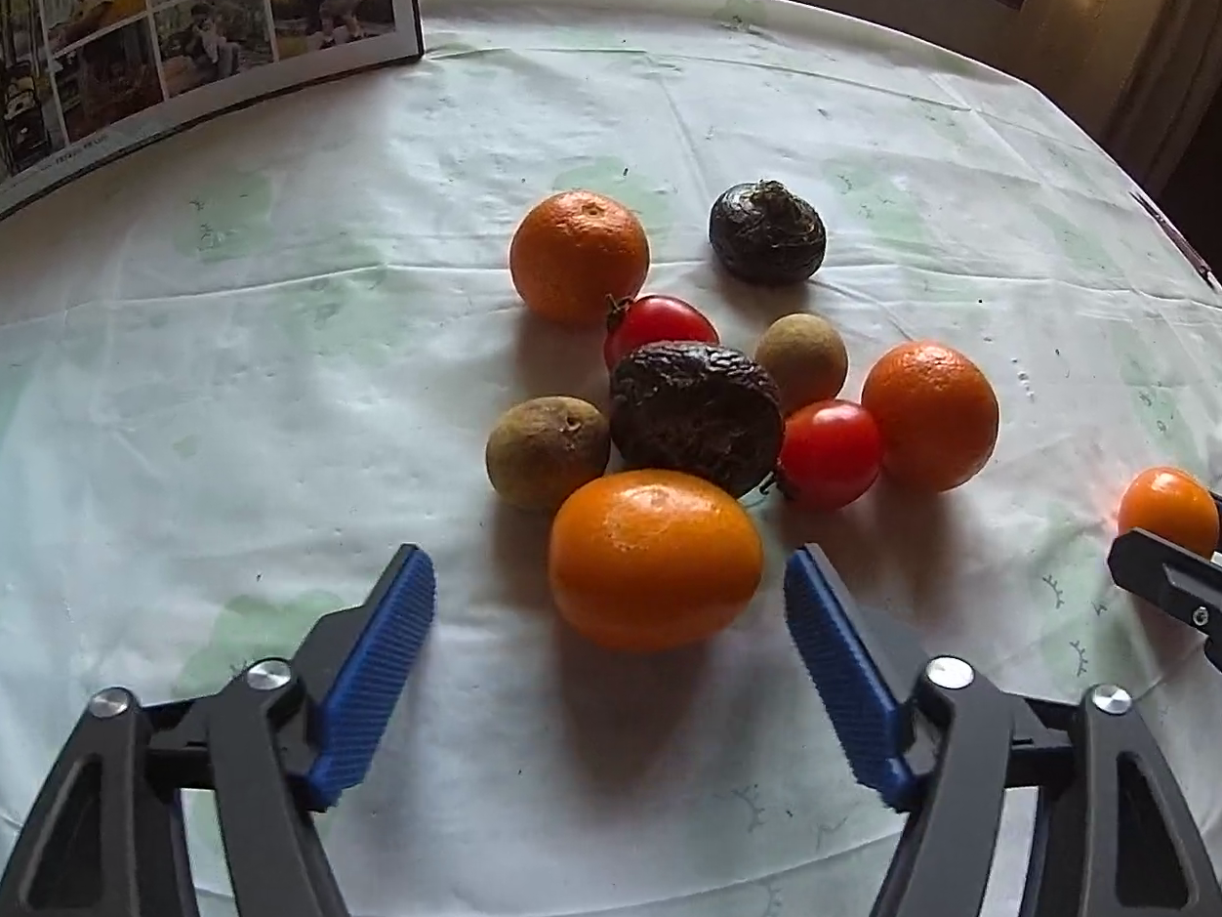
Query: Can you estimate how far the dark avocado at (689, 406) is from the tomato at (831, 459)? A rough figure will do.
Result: Roughly 4cm
